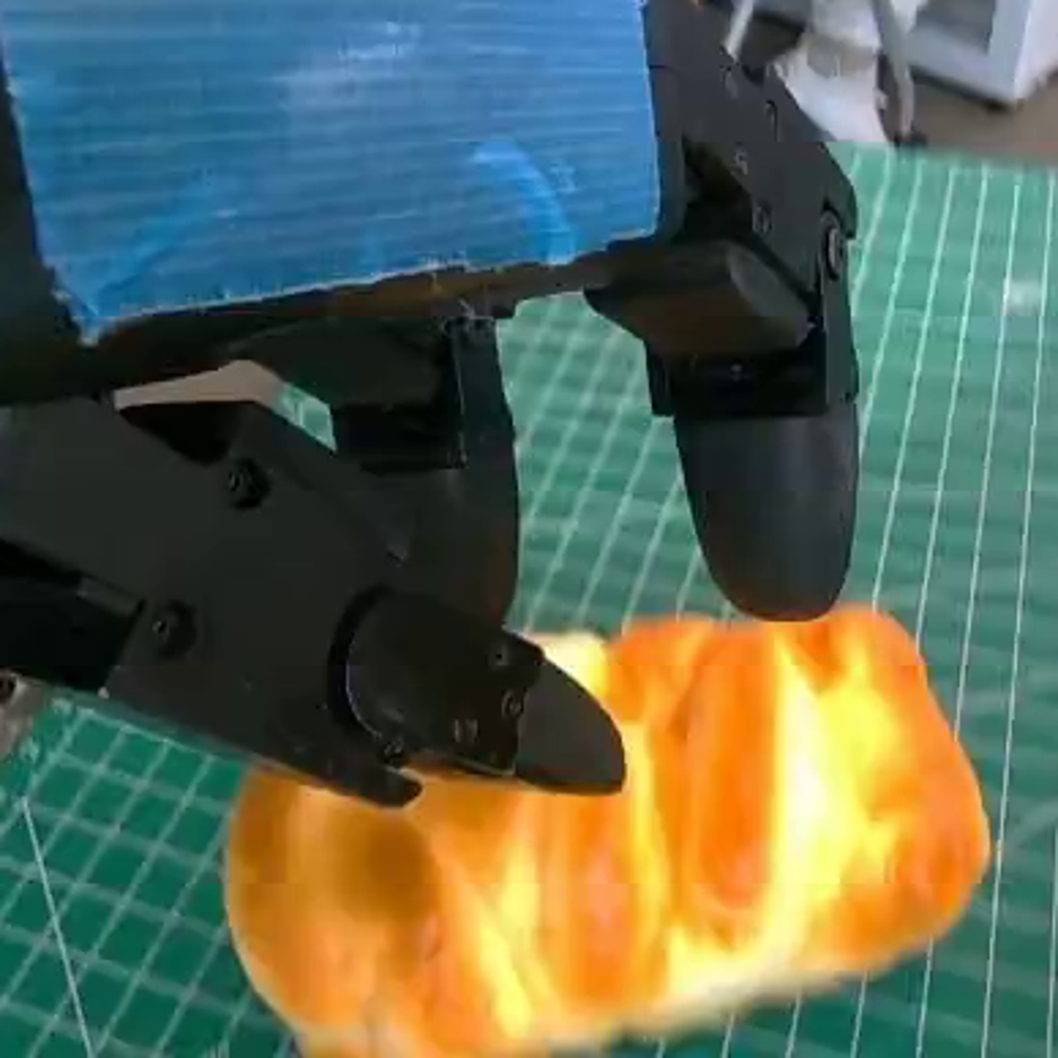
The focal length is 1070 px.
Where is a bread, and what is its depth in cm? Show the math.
Pixel: (789, 841)
Endpoints: (228, 899), (973, 775)
Apparent size = √((973 - 228)² + (899 - 775)²) = 755 px
Actual size ≈ 10.7 cm
Depth = focal length · actual size / apparent size = 1070 · 10.7 / 755 = 15.2 cm
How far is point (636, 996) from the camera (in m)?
0.144
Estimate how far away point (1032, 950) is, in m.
0.175
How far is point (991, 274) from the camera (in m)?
0.295
